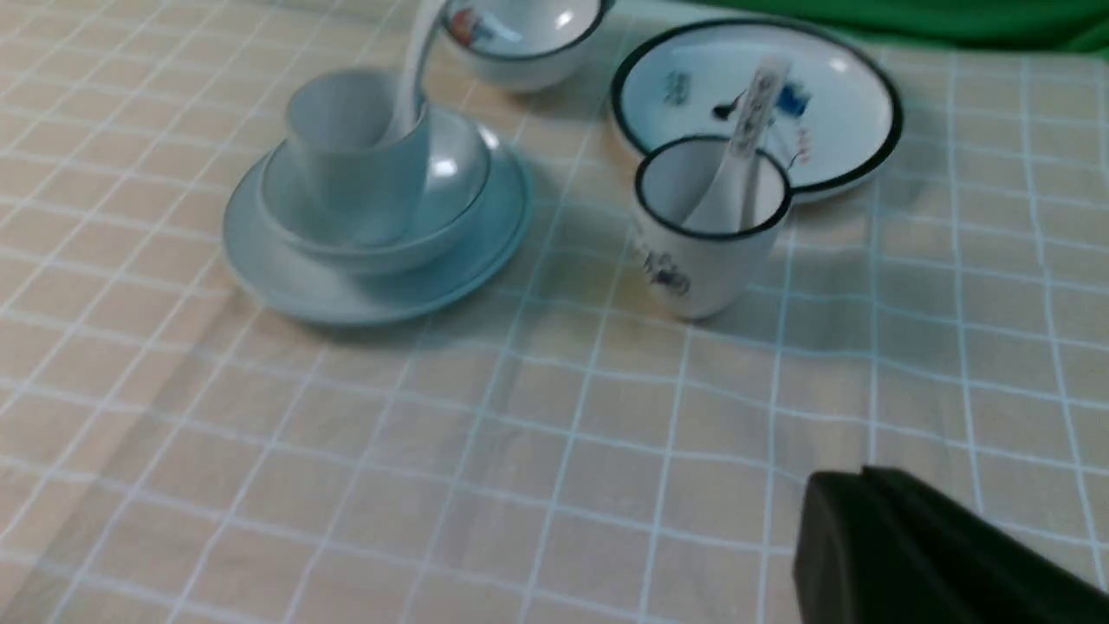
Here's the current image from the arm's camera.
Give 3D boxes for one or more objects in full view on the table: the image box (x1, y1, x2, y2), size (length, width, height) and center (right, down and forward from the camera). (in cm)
white cup with black rim: [633, 135, 793, 320]; [7.6, 7.4, 7.5]; [7.8, -3.7, 41.6] cm

